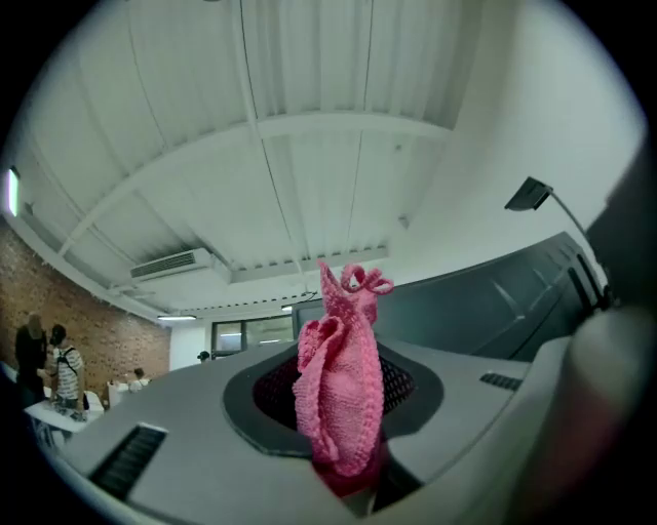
Say whether the cloth seen at (338, 386) is located less than 4 centimeters from the camera that shot this. Return JSON.
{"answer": false}

Straight-line distance, the cloth seen at (338, 386) to the spot at (373, 204)? Measure in centimetres. Return JSON.
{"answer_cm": 166.4}

How much distance separates the camera from the spot at (254, 245)? Measure in centimetres. Return JSON.
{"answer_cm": 165.5}

What's the length of the vector from the spot at (254, 245) to the spot at (343, 379)? Measure in centimetres. Return JSON.
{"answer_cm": 182.3}

Can you tell how far the spot at (373, 204) is from the camera? Measure in centimetres. Return JSON.
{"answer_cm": 152.7}

